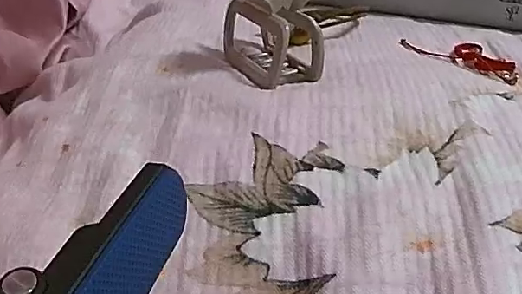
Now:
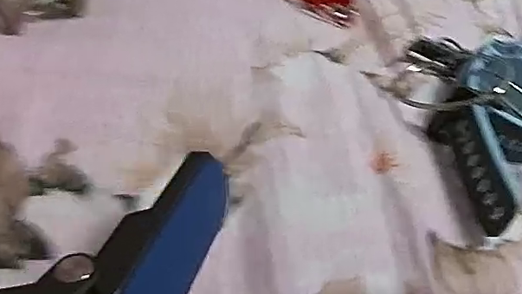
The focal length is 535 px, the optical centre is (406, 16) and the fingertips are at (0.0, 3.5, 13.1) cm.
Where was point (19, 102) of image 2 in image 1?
[280, 124]
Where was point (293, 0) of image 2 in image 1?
[470, 69]
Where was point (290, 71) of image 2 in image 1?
[476, 102]
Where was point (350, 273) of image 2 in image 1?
out of view
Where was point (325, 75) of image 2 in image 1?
[501, 104]
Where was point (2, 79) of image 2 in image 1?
[265, 111]
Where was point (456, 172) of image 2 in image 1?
out of view
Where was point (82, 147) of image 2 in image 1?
[334, 146]
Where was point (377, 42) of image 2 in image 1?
out of view
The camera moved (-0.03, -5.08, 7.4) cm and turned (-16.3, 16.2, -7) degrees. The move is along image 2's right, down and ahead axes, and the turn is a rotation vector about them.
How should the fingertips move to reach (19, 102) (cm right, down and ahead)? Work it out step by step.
Same point in image 1: (280, 124)
Lens distortion: too large to triangulate
Estimated depth ≈ 12.6 cm
Right of the camera ≈ -11.4 cm
Down from the camera ≈ 2.5 cm
Offset = (right, down, depth) - fingertips = (-11.4, 2.5, 12.6) - (0.0, 3.5, 13.1) = (-11.4, -1.0, -0.5) cm
Between the fingers? no
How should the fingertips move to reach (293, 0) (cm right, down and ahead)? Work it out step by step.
Same point in image 1: (470, 69)
Lens distortion: small
Corrected for the turn = (470, 69) rotated by (16.3, -16.2, 7) degrees = (319, -87)
Disparity in y = -87 - 0 = -87 px
Pixels from centre = -87 - 16 = -103 px
Depth = (focal length * move down - pixels from centre * move ahead) / disparity = (535 * (-5.08) - (-103) * 7.4) / (-87) = (-2717.8 - (-762.2)) / (-87) = -1955.6 / (-87) = 22.5 cm
Right of the camera = (x - centre x) * depth / focal length = (293 - 406) * 22.5 / 535 = -4.8 cm
Down from the camera = (y - centre y) * depth / focal length = (0 - 16) * 22.5 / 535 = -0.7 cm
Offset = (right, down, depth) - fingertips = (-4.8, -0.7, 22.5) - (0.0, 3.5, 13.1) = (-4.8, -4.2, 9.4) cm
Between the fingers? no
